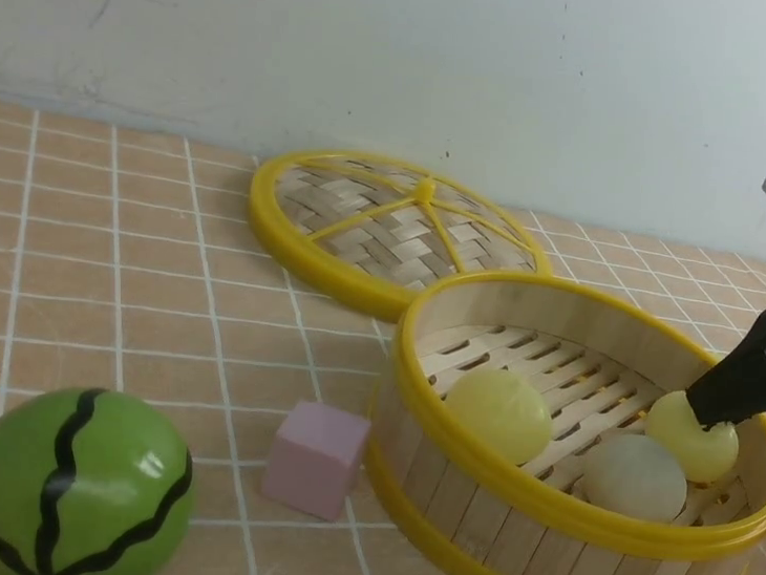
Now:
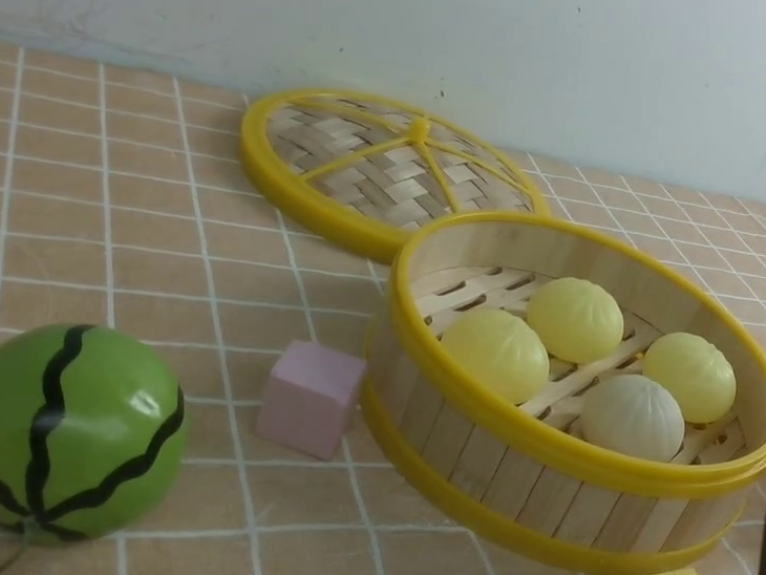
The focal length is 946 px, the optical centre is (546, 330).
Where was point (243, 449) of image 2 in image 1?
[248, 510]
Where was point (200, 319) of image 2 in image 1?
[207, 379]
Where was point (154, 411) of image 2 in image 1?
[162, 474]
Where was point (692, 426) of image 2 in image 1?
[693, 486]
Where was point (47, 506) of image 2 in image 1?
[55, 569]
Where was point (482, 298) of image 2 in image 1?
[485, 357]
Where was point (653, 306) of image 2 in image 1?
[654, 364]
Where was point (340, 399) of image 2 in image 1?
[344, 459]
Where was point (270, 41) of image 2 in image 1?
[279, 104]
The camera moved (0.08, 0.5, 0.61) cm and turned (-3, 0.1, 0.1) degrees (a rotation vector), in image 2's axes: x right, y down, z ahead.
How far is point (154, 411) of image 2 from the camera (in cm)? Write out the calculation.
Same point in image 1: (162, 474)
Lens distortion: small
With the camera's turn undone = (162, 474) rotated by (3, -0.1, -0.1) degrees = (163, 424)
Shift in y = 424 − 411 = 13 px
Pixels from centre = 424 − 330 = 94 px
Depth = (focal length × move down − pixels from centre × move ahead) ÷ shift = (946 × 0.5 − 94 × 0.61) ÷ 13 = (473 − 57.34) ÷ 13 = 415.66 ÷ 13 = 32.0 cm
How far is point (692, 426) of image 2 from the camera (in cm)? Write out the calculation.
Same point in image 1: (693, 486)
Lens distortion: small
With the camera's turn undone = (693, 486) rotated by (3, -0.1, -0.1) degrees = (690, 435)
Shift in y = 435 − 426 = 9 px, too small to triangulate
Depth ≈ 52.2 cm
